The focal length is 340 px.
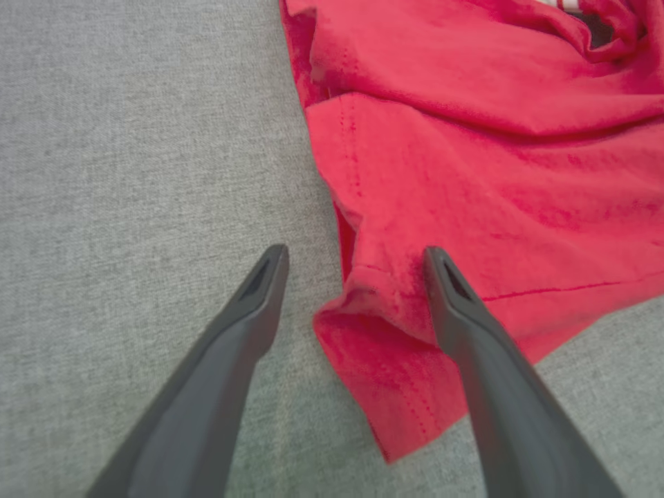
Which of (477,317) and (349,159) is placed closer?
(477,317)

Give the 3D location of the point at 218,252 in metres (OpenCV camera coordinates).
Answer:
(-0.039, 0.001, 0.119)

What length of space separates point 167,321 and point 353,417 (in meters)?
0.066

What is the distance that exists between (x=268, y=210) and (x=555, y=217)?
0.363ft

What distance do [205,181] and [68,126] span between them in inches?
2.33

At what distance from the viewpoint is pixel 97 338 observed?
0.105m

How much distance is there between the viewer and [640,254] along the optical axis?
4.72 inches

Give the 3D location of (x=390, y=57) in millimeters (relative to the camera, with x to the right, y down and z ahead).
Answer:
(24, -80, 136)

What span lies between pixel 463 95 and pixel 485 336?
0.352 feet

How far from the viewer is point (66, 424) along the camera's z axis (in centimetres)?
9.6

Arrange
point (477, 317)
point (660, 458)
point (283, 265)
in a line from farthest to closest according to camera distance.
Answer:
point (660, 458) → point (283, 265) → point (477, 317)

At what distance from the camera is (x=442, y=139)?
0.120 metres

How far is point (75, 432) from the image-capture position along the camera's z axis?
0.096m

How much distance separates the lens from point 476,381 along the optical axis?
6.8 cm

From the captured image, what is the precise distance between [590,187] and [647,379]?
8.1 centimetres

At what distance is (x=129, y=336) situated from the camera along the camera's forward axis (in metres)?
0.106

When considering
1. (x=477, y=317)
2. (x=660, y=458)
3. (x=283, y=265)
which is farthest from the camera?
(x=660, y=458)

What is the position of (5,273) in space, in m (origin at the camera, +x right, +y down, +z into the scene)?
(-0.104, 0.008, 0.108)

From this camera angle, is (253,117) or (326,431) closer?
(326,431)

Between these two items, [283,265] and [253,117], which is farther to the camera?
[253,117]

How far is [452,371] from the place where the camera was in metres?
0.103

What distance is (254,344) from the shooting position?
0.257 ft

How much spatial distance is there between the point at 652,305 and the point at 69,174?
24.2 centimetres
